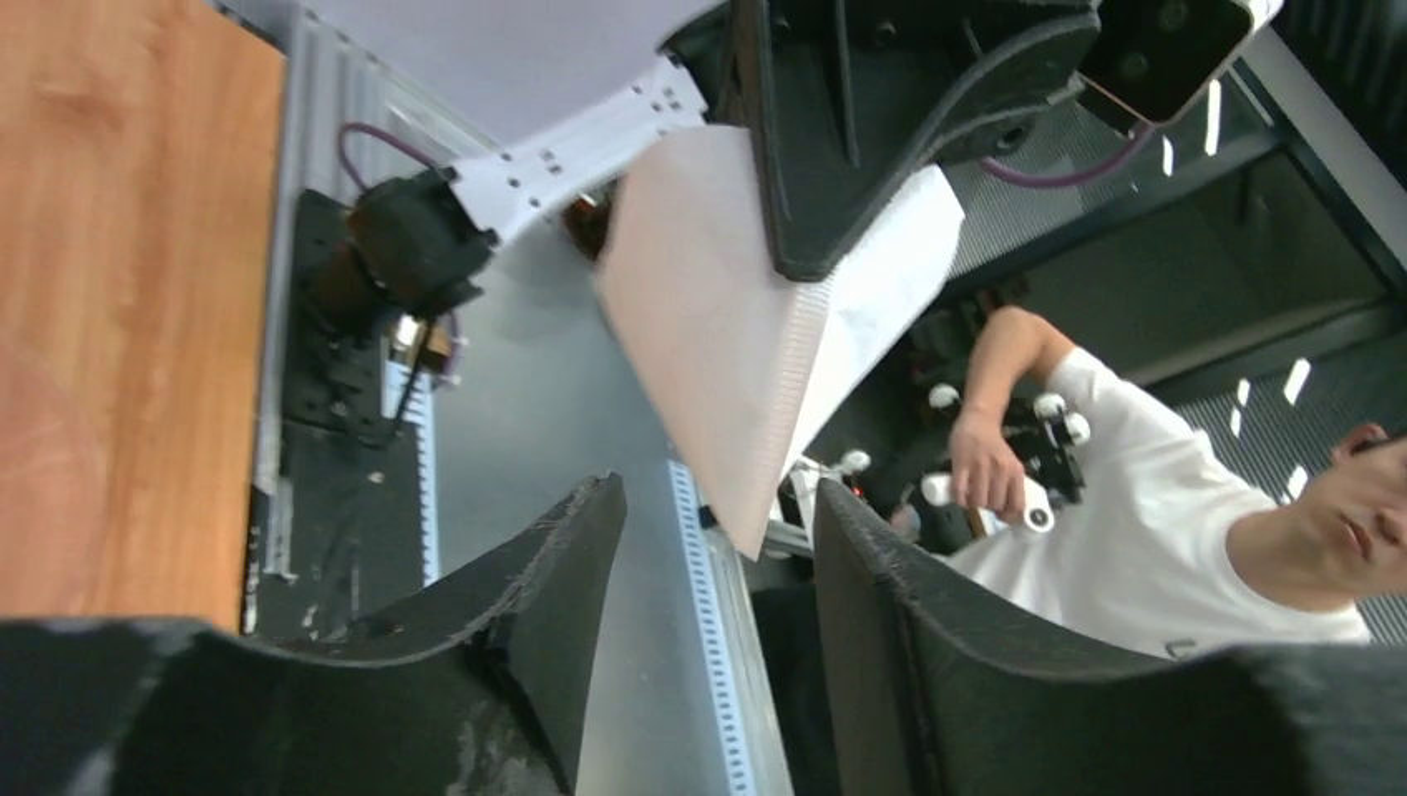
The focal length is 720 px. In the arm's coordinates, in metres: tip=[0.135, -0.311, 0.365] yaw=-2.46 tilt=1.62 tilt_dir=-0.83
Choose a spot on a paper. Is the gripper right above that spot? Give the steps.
Paper: at (754, 347)
Going straight down, the gripper lands at: (43, 790)
Error right in the picture ≈ 0.001 m
Error up in the picture ≈ 0.036 m
Picture right, in the arm's axes = (cos(yaw), sin(yaw)) = (cos(-2.46), sin(-2.46)) = (-0.777, -0.630)
Picture up, in the arm's axes = (-sin(yaw), cos(yaw)) = (0.630, -0.777)
Move = error right * picture right + error up * picture up = 0.001 * (-0.777, -0.630) + 0.036 * (0.630, -0.777) = (0.022, -0.029) m
Goal = tip + move = (0.135, -0.311) + (0.022, -0.029) = (0.157, -0.340) m
Distance to move = sqrt(0.022^2 + (-0.029)^2) = 0.036 m
Lined up (within 0.02 m)? 0.036 >= 0.02, so no
